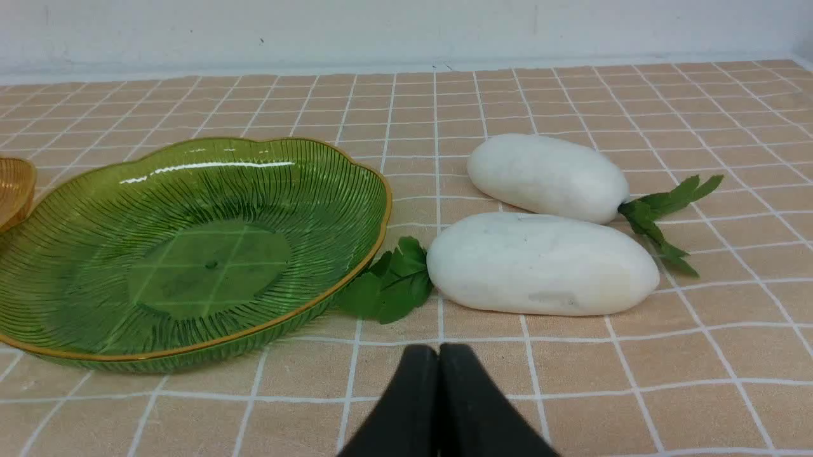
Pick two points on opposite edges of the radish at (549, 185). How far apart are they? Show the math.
Physical span ≈ 15.0 cm
Opposite edges: (467, 164), (665, 215)
Span in the image = √((665 − 467)² + (215 − 164)²) = 204 px
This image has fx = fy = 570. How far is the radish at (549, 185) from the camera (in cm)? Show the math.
Distance from the camera = focal length × physical span / span in the image = 570 × 15.0 / 204 = 41.9 cm
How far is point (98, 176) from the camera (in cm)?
42.7
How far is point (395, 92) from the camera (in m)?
0.662
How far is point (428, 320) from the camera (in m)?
0.341
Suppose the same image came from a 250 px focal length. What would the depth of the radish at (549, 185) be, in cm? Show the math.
Distance from the camera = focal length × physical span / span in the image = 250 × 15.0 / 204 = 18.4 cm
